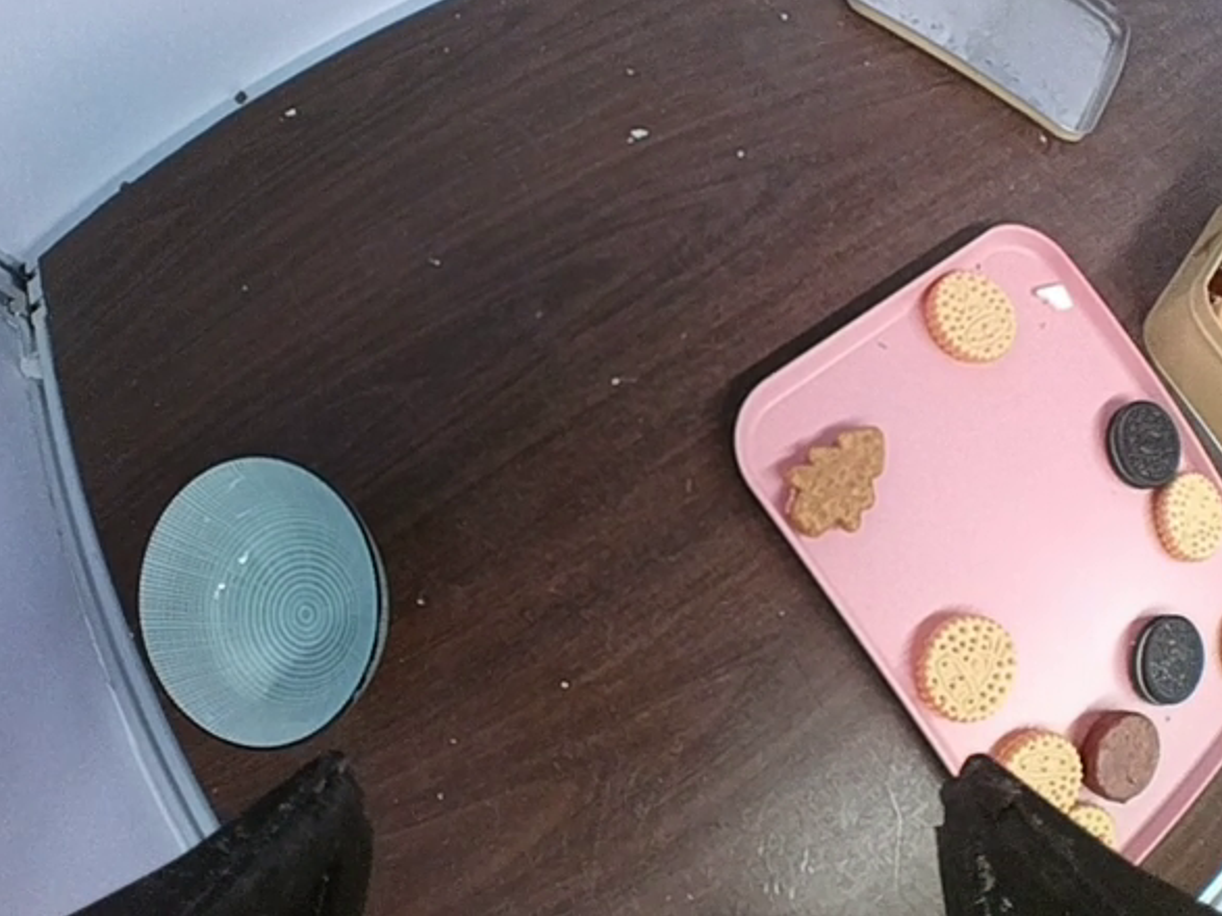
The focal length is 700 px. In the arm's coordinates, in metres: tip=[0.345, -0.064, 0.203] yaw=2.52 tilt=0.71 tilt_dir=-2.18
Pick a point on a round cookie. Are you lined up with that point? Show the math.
Round cookie: pixel (969, 311)
Where the gripper would land if it went straight down: (656, 702)
Gap right in the image ≈ 0.150 m
Gap up in the image ≈ 0.177 m
Image right, in the arm's axes = (cos(yaw), sin(yaw)) = (cos(2.52), sin(2.52)) = (-0.813, 0.582)
Image up, in the arm's axes = (-sin(yaw), cos(yaw)) = (-0.582, -0.813)
Move = gap right × image right + gap up × image up = 0.150 × (-0.813, 0.582) + 0.177 × (-0.582, -0.813) = (-0.225, -0.057) m
Goal = tip + move = (0.345, -0.064) + (-0.225, -0.057) = (0.120, -0.121) m
Length of the move = √((-0.225)² + (-0.057)²) = 0.232 m
Lined up (within 0.02 m)? 0.232 ≥ 0.02, so no
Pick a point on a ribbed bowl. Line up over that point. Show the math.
Ribbed bowl: pixel (261, 588)
Where the gripper would land if it went straight down: (656, 702)
Gap right in the image ≈ -0.168 m
Gap up in the image ≈ 0.038 m
Image right, in the arm's axes = (cos(yaw), sin(yaw)) = (cos(2.52), sin(2.52)) = (-0.813, 0.582)
Image up, in the arm's axes = (-sin(yaw), cos(yaw)) = (-0.582, -0.813)
Move = gap right × image right + gap up × image up = -0.168 × (-0.813, 0.582) + 0.038 × (-0.582, -0.813) = (0.114, -0.129) m
Goal = tip + move = (0.345, -0.064) + (0.114, -0.129) = (0.459, -0.193) m
Length of the move = √(0.114² + (-0.129)²) = 0.172 m
Lined up before the move (within 0.02 m)? 0.172 ≥ 0.02, so no
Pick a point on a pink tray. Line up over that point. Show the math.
Pink tray: pixel (1006, 519)
Where the gripper would land if it went straight down: (656, 702)
Gap right in the image ≈ 0.163 m
Gap up in the image ≈ 0.076 m
Image right, in the arm's axes = (cos(yaw), sin(yaw)) = (cos(2.52), sin(2.52)) = (-0.813, 0.582)
Image up, in the arm's axes = (-sin(yaw), cos(yaw)) = (-0.582, -0.813)
Move = gap right × image right + gap up × image up = 0.163 × (-0.813, 0.582) + 0.076 × (-0.582, -0.813) = (-0.177, 0.033) m
Goal = tip + move = (0.345, -0.064) + (-0.177, 0.033) = (0.168, -0.031) m
Length of the move = √((-0.177)² + 0.033²) = 0.180 m
Lined up before the move (within 0.02 m)? 0.180 ≥ 0.02, so no
